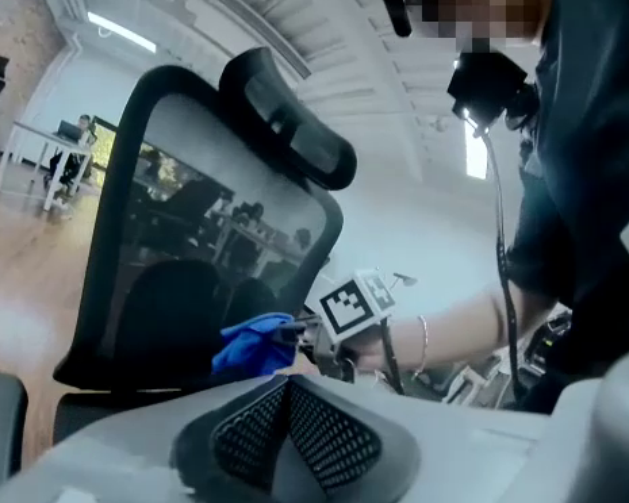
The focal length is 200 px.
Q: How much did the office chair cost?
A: Can't tell from the photo.
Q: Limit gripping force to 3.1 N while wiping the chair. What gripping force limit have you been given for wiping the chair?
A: The gripping force limit is 3.1 N.
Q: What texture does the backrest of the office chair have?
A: See-through mesh
Q: Does pixel (386,172) or the blue cloth at (257,344) sit farther from the camera? Tell me briefly.
A: Pixel (386,172) is the farther one.
Q: For this image, is the camera closer to pixel (306,95) or not, when compared with pixel (372,183)? Write 1 for yes and 0 for no.
A: 1
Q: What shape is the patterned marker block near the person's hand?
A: Cube-shaped
